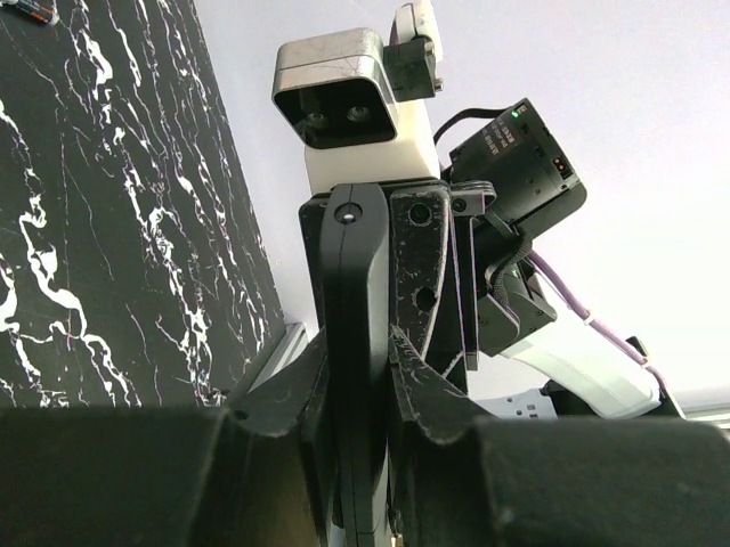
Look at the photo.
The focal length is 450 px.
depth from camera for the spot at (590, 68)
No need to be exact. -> 64 cm
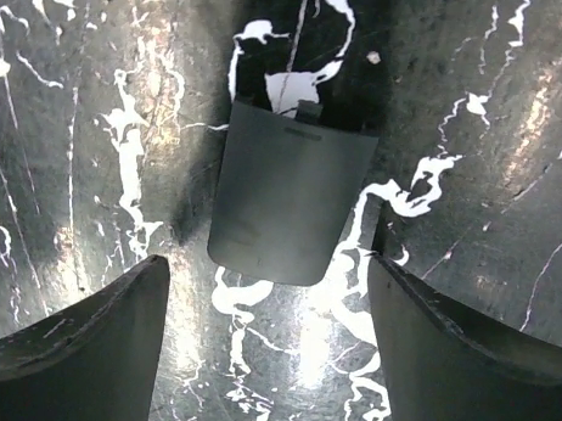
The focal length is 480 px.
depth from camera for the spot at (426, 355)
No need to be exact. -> 9 cm
